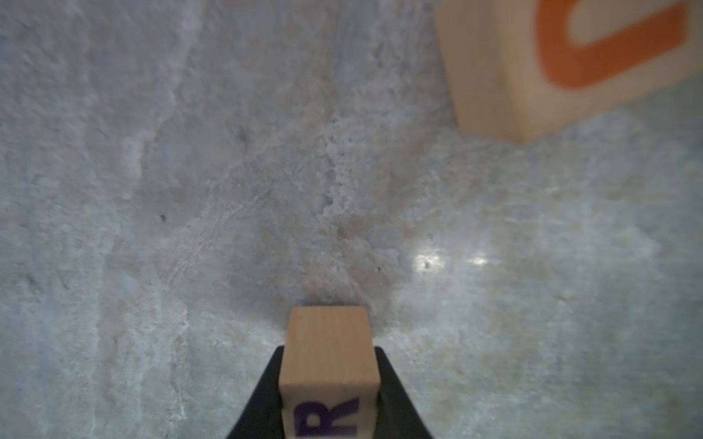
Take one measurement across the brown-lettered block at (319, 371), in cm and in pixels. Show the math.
True span ~ 2.9 cm
Edges: (280, 371), (379, 372)
Span in pixels = sqrt((379 - 280)**2 + (372 - 371)**2) = 99 px
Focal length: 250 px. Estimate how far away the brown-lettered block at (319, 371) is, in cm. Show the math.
Distance = focal length * true span / span in pixels = 250 * 2.9 / 99 = 7.3 cm
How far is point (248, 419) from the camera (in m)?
0.062
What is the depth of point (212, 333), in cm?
11.2
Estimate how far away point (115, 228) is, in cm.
9.6
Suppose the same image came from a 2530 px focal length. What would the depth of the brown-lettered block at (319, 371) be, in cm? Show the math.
Distance = focal length * true span / span in pixels = 2530 * 2.9 / 99 = 74.1 cm
